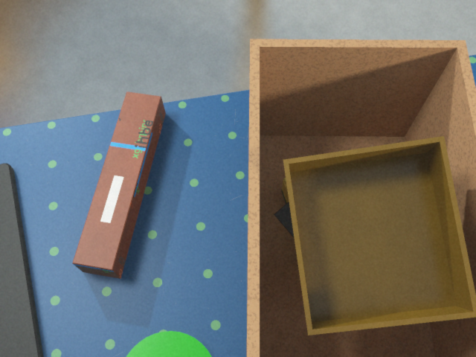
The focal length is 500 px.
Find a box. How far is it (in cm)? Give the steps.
Pixel: (120, 187)
Edges: (95, 273), (144, 94)
Apparent size = sqrt((144 - 95)^2 + (273 - 94)^2) = 186 px
Actual size ≈ 21.7 cm
Distance = focal length * actual size / apparent size = 500 * 21.7 / 186 = 58.3 cm
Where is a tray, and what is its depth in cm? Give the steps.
Pixel: (379, 237)
Edges: (368, 147), (393, 325)
Apparent size = sqrt((393 - 368)^2 + (325 - 147)^2) = 180 px
Actual size ≈ 13.6 cm
Distance = focal length * actual size / apparent size = 500 * 13.6 / 180 = 37.8 cm
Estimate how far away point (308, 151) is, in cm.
60.2
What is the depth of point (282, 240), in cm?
55.6
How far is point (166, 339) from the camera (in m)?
0.51
